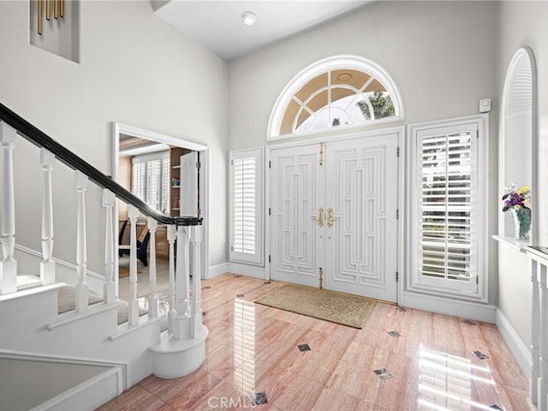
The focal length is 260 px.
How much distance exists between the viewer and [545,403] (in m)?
1.30

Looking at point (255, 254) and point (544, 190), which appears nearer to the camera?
point (544, 190)

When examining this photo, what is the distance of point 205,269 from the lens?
13.4 ft

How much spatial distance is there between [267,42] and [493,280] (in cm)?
418

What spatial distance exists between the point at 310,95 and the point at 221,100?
1521 millimetres

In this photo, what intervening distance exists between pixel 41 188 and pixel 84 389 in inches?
74.4

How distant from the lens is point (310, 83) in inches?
150

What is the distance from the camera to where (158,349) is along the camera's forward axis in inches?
71.6

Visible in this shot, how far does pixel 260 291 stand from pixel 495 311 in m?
2.58

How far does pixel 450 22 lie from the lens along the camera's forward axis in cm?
272

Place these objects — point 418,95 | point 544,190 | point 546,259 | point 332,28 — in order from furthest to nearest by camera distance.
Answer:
point 332,28 > point 418,95 > point 544,190 > point 546,259

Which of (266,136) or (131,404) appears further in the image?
(266,136)

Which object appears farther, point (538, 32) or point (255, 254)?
point (255, 254)

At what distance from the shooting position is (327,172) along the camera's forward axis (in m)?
3.48

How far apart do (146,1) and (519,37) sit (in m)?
3.92

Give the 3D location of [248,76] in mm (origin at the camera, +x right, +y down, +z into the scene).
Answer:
(-404, -2095, 4289)

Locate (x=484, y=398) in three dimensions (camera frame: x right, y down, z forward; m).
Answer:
(1.30, 1.19, 1.56)

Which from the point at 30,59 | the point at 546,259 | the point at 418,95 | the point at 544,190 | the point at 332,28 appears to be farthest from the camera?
the point at 332,28

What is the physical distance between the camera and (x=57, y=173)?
256 centimetres

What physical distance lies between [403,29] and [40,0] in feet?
12.4

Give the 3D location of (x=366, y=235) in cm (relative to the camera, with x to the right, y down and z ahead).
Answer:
(115, 38, 321)

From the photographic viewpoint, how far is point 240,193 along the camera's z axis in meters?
4.32

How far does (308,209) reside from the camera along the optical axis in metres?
3.67
